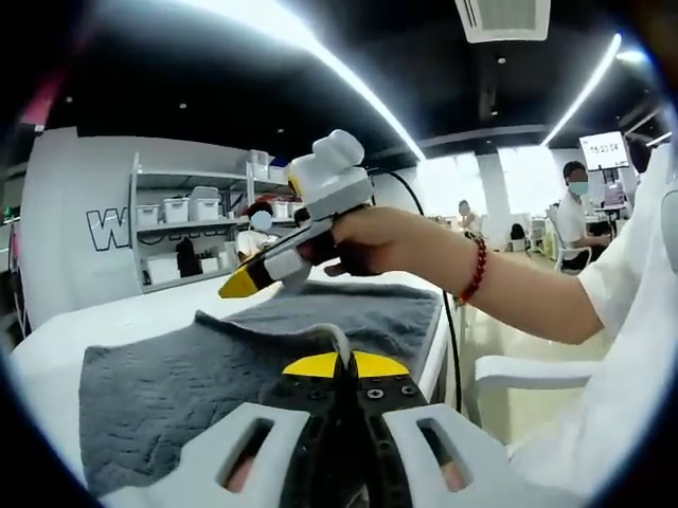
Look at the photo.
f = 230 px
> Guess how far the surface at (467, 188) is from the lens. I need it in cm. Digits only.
447
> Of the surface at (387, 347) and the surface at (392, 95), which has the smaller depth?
surface at (387, 347)
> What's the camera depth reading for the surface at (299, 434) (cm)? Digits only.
5
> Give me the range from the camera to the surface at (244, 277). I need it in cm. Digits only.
20
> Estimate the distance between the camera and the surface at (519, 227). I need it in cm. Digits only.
389
